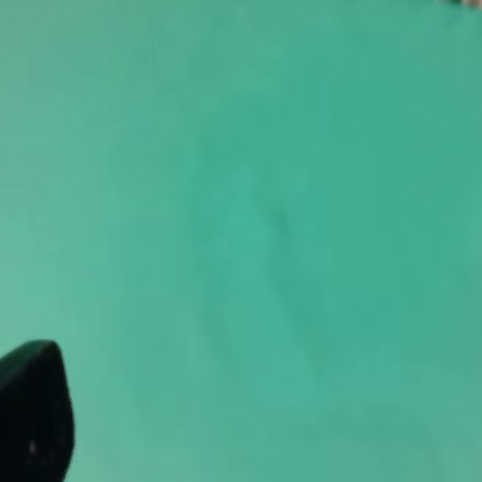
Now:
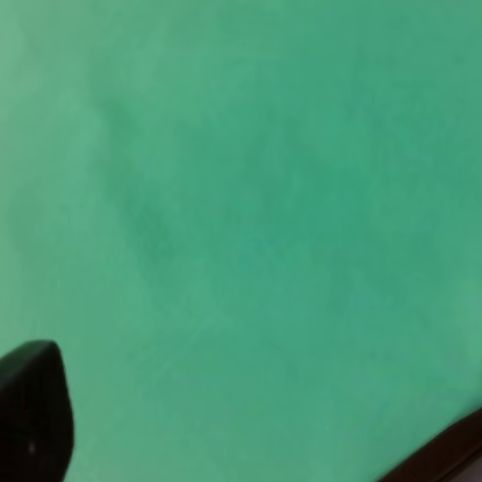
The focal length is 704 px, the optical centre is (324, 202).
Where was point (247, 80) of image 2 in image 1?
[390, 174]
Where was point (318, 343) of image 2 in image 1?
[456, 430]
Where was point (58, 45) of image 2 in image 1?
[222, 145]
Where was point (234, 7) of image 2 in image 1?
[375, 96]
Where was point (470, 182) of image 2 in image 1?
out of view
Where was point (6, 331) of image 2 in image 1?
[204, 409]
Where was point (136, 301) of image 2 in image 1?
[302, 386]
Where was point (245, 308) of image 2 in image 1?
[392, 396]
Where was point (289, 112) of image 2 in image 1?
[429, 206]
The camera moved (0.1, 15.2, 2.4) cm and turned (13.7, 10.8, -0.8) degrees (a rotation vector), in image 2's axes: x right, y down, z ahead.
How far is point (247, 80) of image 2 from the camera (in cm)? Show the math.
In image 1: (390, 174)
Lens distortion: small
Without the rotation = (390, 174) rotated by (-13.7, -10.8, 0.8) degrees = (255, 345)
Parallax in y = 345 − 80 = 265 px
Pixels from centre = 345 − 202 = 143 px
Depth = (focal length × move down − pixels from centre × move ahead) / parallax = (704 × 15.2 − 143 × 2.4) / 265 = (10700.8 − 343.2) / 265 = 10357.6 / 265 = 39.1 cm
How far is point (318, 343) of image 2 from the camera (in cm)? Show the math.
In image 1: (456, 430)
Lens distortion: small
Without the rotation = (456, 430) rotated by (-13.7, -10.8, 0.8) degrees = (324, 631)
Parallax in y = 631 − 343 = 288 px
Pixels from centre = 631 − 202 = 429 px
Depth = (focal length × move down − pixels from centre × move ahead) / parallax = (704 × 15.2 − 429 × 2.4) / 288 = (10700.8 − 1029.6) / 288 = 9671.2 / 288 = 33.6 cm
